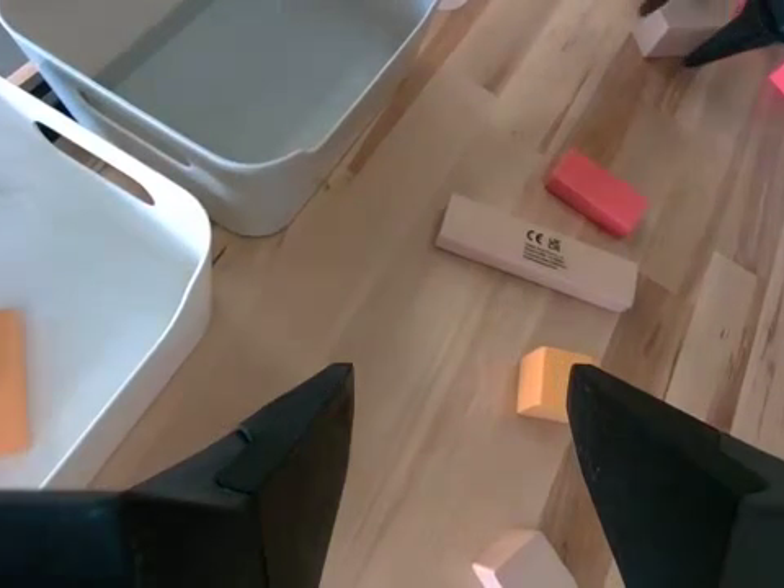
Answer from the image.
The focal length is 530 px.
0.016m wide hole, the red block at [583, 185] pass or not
No.

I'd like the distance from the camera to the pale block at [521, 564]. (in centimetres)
22.6cm.

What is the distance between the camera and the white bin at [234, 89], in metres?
0.303m.

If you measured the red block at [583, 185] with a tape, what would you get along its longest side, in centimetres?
6.0cm.

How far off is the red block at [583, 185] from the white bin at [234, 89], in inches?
8.5in.

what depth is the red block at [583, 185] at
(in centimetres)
32.5cm.

